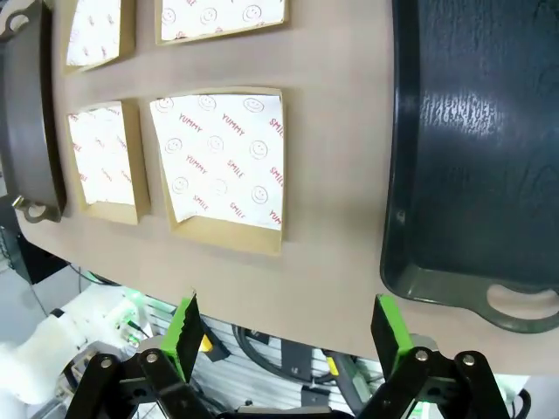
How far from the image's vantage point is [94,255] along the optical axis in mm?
469

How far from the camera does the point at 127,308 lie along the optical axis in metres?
0.689

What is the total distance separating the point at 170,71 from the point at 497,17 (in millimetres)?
304

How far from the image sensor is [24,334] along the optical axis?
2.744m

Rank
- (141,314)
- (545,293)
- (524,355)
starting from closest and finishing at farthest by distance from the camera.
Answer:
(545,293)
(524,355)
(141,314)

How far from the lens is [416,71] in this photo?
20.2 centimetres

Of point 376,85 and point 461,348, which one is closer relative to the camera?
point 376,85

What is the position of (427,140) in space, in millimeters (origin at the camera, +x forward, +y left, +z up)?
(220, -113, 59)

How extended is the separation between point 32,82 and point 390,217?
58.4 cm

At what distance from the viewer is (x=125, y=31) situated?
0.276 metres

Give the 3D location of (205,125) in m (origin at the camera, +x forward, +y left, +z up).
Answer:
(0.288, 0.071, 0.087)

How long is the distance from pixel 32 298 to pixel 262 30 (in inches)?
162.66

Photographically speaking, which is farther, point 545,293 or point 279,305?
point 279,305

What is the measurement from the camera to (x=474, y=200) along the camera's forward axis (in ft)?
0.725

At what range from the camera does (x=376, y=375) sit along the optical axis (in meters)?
0.487

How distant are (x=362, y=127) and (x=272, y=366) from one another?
52.2 centimetres

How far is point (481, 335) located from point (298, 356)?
14.48 inches

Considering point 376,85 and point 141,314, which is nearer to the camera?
point 376,85

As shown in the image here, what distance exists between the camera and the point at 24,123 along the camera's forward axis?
438mm

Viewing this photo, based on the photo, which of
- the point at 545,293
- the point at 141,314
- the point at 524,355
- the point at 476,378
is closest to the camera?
the point at 476,378

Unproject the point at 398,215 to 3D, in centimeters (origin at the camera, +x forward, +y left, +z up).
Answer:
(23.7, -9.3, 0.2)

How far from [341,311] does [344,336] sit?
0.036 meters

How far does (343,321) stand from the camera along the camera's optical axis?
0.320 meters
